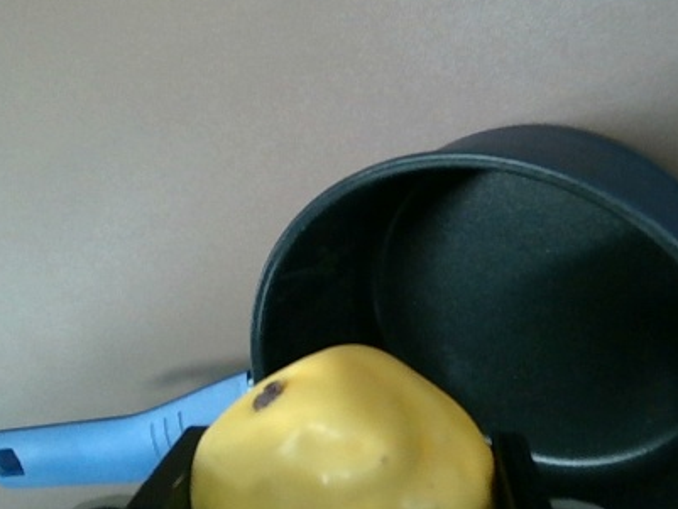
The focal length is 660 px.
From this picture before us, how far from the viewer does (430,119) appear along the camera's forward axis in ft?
0.90

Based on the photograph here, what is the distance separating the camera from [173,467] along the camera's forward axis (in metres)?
0.14

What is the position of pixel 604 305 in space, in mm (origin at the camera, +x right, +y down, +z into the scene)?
(107, 21, 256)

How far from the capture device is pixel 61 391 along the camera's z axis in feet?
1.62

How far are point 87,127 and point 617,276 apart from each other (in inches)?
11.93

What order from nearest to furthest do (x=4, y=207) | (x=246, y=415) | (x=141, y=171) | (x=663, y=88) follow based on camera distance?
1. (x=246, y=415)
2. (x=663, y=88)
3. (x=141, y=171)
4. (x=4, y=207)

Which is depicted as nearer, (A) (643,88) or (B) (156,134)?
(A) (643,88)

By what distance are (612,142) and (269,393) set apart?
165 millimetres

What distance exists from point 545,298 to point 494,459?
137 mm

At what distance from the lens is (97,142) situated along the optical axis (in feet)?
1.28

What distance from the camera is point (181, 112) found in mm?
347

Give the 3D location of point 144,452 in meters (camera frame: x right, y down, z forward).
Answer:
(-0.101, 0.104, 0.360)

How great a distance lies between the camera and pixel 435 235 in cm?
28.3

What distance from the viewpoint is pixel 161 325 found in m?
0.41

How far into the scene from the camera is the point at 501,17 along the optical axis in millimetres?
245

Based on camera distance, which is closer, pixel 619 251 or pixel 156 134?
pixel 619 251

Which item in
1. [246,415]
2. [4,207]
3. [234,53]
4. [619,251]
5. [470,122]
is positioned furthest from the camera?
[4,207]

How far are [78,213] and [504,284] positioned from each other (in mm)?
275

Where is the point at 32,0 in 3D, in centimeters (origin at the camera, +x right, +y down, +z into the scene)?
(-17.3, -14.4, 37.9)

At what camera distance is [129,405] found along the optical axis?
0.46 m

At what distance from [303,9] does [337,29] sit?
0.064 feet

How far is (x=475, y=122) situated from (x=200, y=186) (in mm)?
161

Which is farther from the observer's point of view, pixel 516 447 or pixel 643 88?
pixel 643 88
